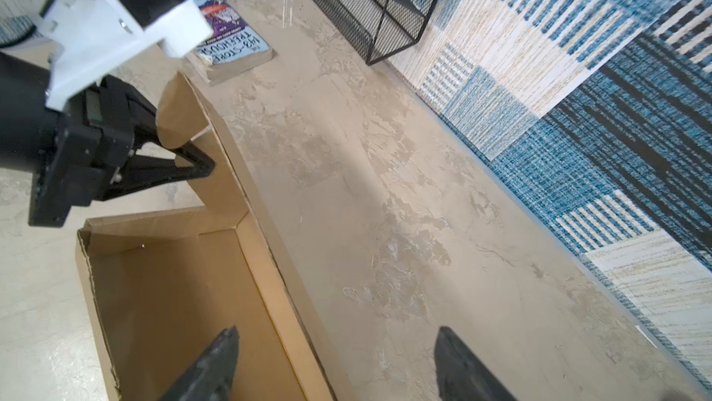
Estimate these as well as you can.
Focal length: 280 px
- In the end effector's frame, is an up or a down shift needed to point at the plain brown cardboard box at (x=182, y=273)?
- down
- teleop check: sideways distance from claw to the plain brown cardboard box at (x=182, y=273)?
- left by 16.0 centimeters
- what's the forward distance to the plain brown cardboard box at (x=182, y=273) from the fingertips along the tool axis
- 16.5 centimeters
